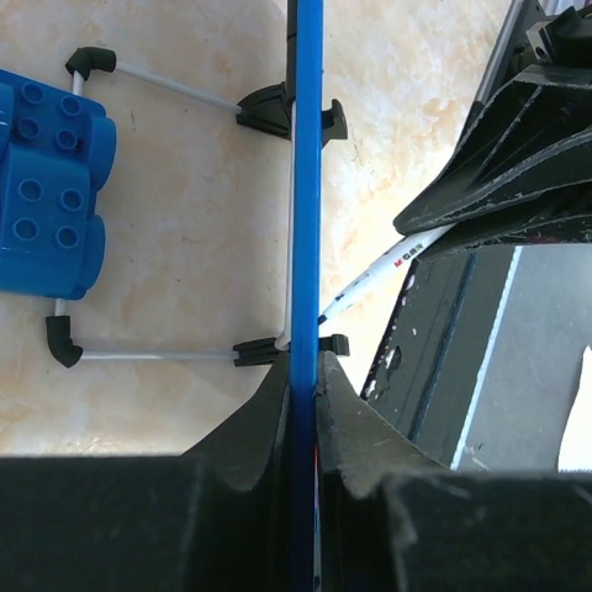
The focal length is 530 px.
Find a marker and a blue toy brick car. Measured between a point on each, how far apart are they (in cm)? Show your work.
Marker: pixel (396, 258), depth ≈ 23.7 cm
Blue toy brick car: pixel (30, 227), depth ≈ 21.3 cm
Gap across the image ≈ 15.2 cm
Depth gap = 23.7 - 21.3 = 2.4 cm
Total distance = sqrt(gap across the image^2 + depth gap^2) = sqrt(15.2^2 + 2.4^2) = 15.4 cm
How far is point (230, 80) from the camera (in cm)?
32.4
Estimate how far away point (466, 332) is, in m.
0.470
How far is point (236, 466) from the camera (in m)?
0.072
